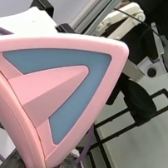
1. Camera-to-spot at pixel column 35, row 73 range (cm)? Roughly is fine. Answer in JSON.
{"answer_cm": 11}
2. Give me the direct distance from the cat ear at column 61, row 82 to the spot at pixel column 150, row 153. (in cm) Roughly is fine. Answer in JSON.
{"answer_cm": 256}
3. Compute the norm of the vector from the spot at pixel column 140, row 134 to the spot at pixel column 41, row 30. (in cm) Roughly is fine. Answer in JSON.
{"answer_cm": 236}
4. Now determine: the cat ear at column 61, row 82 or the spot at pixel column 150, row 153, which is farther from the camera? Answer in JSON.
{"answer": "spot at pixel column 150, row 153"}
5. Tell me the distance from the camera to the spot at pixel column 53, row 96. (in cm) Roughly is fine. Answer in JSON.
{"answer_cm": 11}
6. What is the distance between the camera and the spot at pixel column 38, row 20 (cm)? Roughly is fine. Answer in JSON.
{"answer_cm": 47}
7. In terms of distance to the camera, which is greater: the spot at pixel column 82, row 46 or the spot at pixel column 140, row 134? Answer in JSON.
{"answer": "spot at pixel column 140, row 134"}
